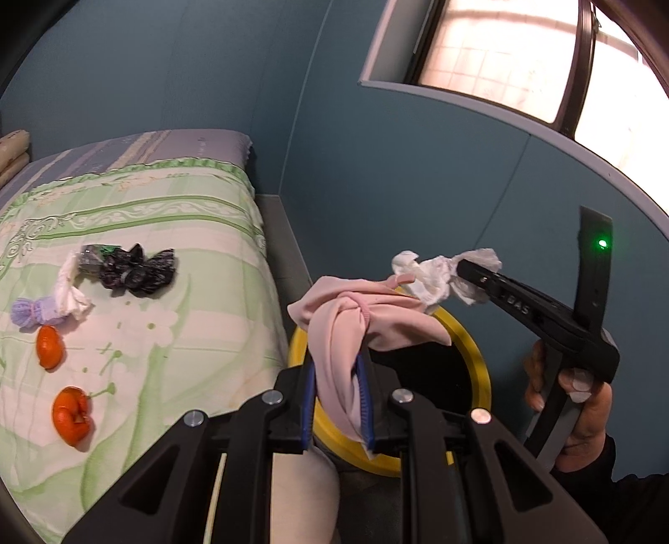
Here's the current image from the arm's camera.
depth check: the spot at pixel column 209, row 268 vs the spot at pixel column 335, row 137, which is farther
The spot at pixel column 335, row 137
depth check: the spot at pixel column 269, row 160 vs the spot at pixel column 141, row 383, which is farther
The spot at pixel column 269, row 160
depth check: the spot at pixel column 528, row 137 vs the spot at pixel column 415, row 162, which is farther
The spot at pixel column 415, row 162
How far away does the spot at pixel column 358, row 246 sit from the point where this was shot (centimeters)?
~79.5 centimeters
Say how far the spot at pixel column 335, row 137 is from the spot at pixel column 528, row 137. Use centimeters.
~79.0 centimeters
